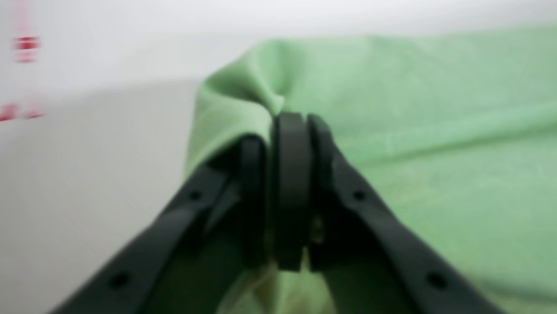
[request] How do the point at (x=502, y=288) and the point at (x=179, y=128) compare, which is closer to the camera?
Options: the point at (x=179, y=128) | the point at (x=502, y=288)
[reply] the point at (x=502, y=288)
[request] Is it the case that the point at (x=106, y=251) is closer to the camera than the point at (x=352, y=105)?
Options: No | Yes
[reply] No
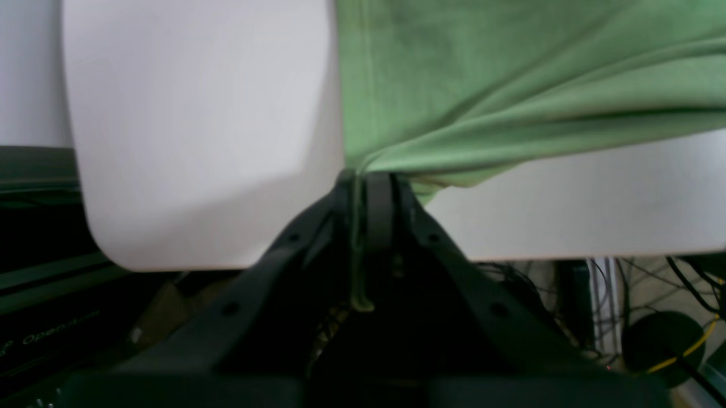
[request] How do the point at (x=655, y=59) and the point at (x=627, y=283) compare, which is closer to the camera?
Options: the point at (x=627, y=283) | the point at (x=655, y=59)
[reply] the point at (x=655, y=59)
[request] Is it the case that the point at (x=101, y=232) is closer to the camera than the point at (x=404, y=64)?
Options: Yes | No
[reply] No
